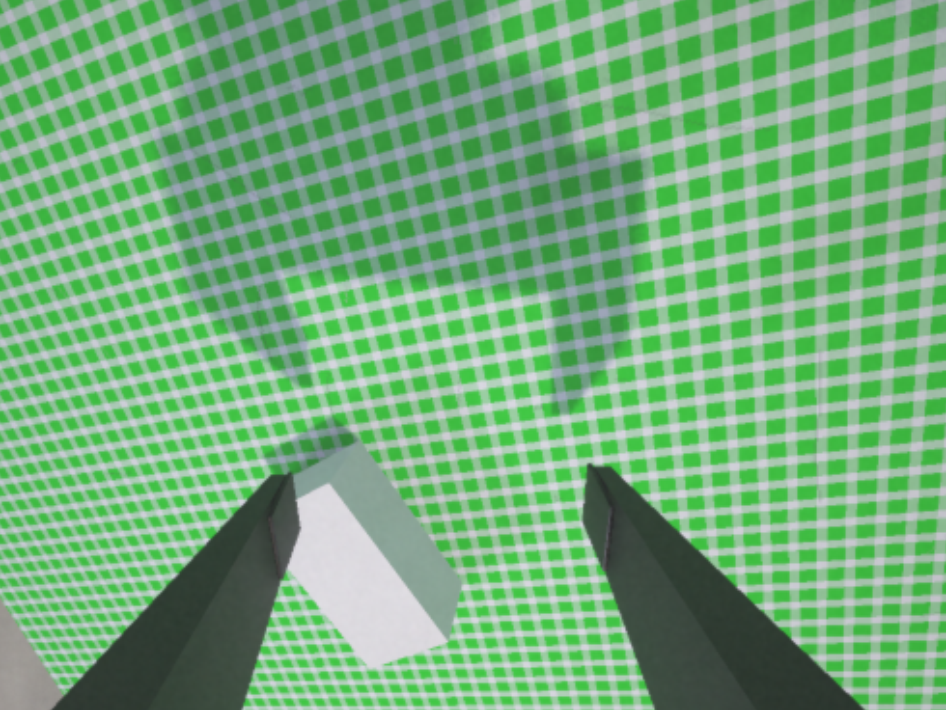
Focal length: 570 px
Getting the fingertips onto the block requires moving 2.2 cm to the left, 3.9 cm down and 2.3 cm forward.
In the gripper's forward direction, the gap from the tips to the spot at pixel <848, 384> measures 2.5 cm.
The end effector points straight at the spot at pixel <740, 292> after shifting 8.3 cm to the right and 4.6 cm up.
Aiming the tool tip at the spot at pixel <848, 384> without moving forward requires 11.6 cm to the right and 2.1 cm up.
